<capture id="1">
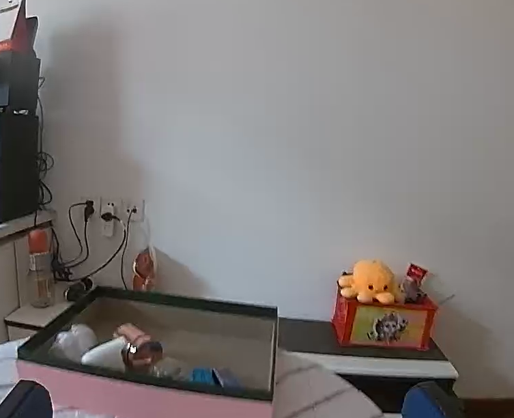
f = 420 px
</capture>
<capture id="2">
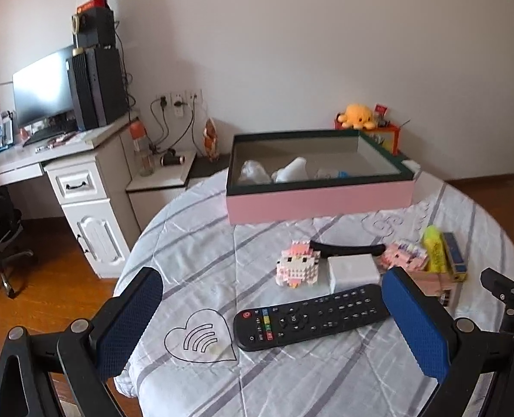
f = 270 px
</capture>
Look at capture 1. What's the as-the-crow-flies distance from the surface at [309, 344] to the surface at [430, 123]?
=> That's roughly 3.0 ft.
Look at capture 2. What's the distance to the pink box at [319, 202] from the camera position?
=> The pink box at [319, 202] sits about 1.2 ft away.
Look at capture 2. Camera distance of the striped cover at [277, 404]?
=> Roughly 0.5 ft.
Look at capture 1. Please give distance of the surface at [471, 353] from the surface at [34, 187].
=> My estimate is 6.1 ft.
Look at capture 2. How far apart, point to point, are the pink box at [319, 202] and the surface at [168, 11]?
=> Roughly 4.4 ft.
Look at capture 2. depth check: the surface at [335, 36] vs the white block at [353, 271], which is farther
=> The surface at [335, 36] lies farther out.
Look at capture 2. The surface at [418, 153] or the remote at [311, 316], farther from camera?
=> Looks like the surface at [418, 153].
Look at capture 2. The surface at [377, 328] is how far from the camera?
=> Roughly 0.7 ft.
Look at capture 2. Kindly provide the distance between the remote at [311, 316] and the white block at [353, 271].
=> Best guess: 0.2 ft.
